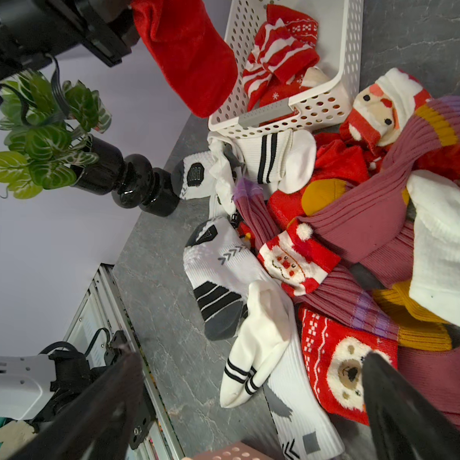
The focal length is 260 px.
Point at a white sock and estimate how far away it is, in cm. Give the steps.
Location: (458, 269)
Endpoints: (454, 183), (456, 324)
Apparent span = √((456 - 454)² + (324 - 183)²) = 141 px
Actual span ≈ 10.8 cm
Depth = focal length · actual span / apparent span = 260 · 10.8 / 141 = 19.9 cm
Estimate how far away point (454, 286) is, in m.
0.202
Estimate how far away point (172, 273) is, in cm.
49.5
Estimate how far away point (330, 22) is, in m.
0.401
